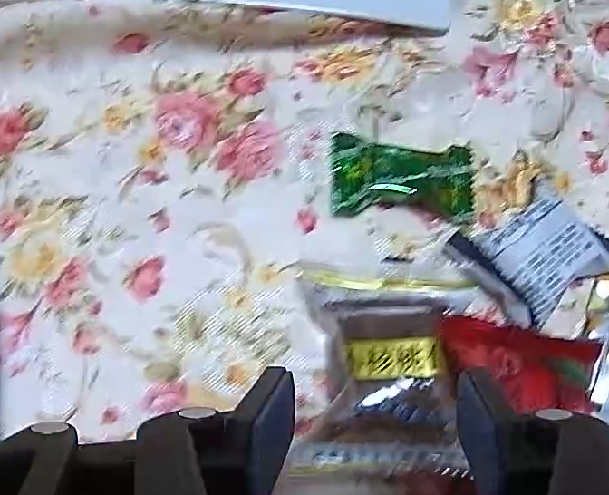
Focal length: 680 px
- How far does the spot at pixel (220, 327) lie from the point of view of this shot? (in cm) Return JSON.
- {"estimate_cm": 24.5}
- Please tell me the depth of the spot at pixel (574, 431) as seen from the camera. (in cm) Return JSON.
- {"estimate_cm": 9.2}
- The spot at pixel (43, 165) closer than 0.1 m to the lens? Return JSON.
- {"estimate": false}
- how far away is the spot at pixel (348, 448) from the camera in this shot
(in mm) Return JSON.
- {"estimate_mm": 212}
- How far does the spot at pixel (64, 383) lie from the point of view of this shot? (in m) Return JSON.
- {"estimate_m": 0.235}
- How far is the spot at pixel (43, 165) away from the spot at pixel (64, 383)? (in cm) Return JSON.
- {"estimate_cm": 8.8}
